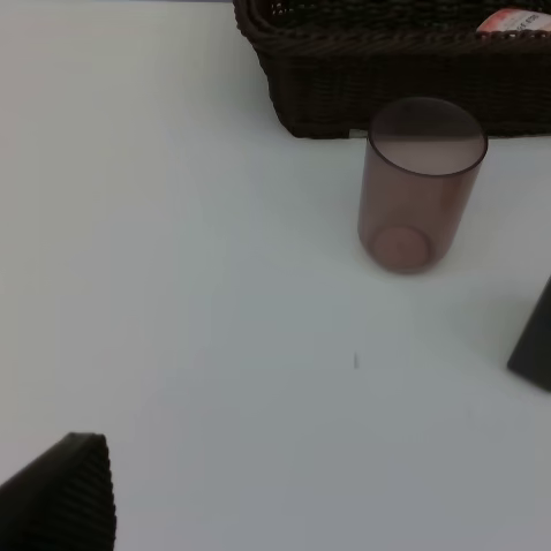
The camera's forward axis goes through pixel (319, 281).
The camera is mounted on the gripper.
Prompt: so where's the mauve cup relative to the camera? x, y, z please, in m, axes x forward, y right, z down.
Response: [0.383, 0.055, -0.052]

